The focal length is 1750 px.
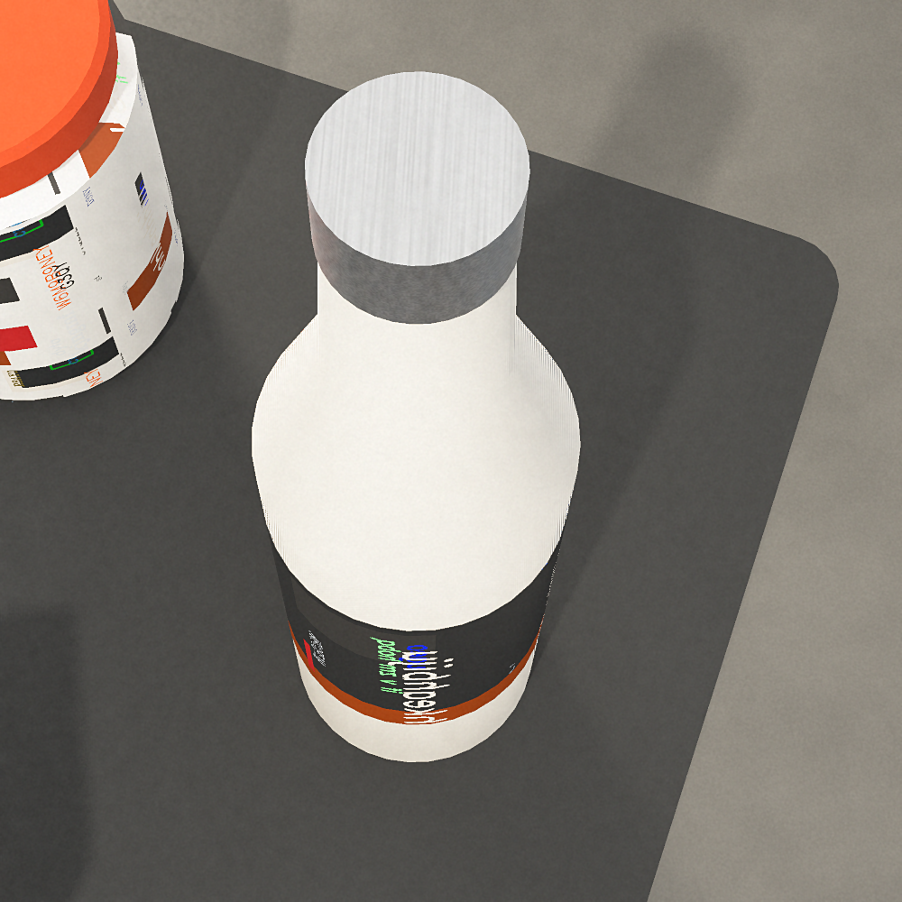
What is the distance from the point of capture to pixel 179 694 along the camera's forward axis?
1.445ft

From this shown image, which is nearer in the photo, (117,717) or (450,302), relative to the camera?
(450,302)

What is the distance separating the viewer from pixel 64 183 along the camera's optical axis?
0.386 m

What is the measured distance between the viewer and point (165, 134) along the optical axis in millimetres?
503

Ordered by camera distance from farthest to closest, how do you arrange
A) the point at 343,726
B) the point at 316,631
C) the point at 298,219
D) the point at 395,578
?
1. the point at 298,219
2. the point at 343,726
3. the point at 316,631
4. the point at 395,578

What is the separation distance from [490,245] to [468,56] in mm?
300

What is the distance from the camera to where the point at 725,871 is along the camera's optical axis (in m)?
0.427

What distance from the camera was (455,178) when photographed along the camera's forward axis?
0.762 feet

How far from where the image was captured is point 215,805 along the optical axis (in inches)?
16.93

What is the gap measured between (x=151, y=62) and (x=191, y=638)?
0.176 metres

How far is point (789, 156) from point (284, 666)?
207mm

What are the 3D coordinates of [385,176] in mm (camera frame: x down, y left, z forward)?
(-36, 9, 232)

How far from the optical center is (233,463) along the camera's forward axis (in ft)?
1.524

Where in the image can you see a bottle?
(416,427)

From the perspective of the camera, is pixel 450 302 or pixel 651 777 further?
pixel 651 777

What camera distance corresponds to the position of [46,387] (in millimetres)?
457

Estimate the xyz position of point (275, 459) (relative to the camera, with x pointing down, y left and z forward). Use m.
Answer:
(0.002, 0.031, 0.305)

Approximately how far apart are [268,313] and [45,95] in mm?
121
